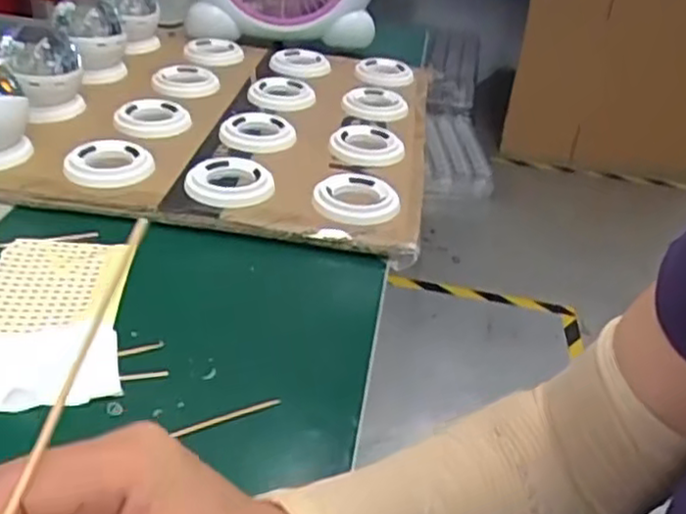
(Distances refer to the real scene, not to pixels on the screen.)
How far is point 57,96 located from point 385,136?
32.7cm

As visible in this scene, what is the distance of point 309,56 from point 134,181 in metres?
0.413

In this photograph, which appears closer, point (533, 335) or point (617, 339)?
point (617, 339)

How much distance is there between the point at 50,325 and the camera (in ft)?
1.484

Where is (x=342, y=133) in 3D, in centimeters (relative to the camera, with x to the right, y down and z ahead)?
(0.0, -12.2, 70.5)

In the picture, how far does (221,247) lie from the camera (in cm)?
56.2

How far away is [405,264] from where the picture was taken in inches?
22.13

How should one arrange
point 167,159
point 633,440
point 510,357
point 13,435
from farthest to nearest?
point 510,357
point 167,159
point 13,435
point 633,440

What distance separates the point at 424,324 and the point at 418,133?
114.1 cm

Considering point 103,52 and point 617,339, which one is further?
point 103,52

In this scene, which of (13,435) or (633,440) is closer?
(633,440)

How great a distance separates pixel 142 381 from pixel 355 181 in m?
0.276

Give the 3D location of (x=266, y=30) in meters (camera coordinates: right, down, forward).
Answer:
(-0.115, -0.340, 1.070)

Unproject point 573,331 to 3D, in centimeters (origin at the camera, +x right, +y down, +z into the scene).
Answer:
(61.3, 19.8, 188.7)

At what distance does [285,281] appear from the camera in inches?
20.85

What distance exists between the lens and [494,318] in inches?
75.68

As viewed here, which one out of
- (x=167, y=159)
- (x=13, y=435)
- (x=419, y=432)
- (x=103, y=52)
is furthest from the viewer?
(x=419, y=432)

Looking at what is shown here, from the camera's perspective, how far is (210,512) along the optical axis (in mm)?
226

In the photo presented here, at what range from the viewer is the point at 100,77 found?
833mm

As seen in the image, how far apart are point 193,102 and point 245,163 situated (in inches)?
7.83

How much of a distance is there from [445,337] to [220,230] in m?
1.355

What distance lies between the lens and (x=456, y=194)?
8.156 ft

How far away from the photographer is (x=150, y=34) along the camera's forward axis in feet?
3.169
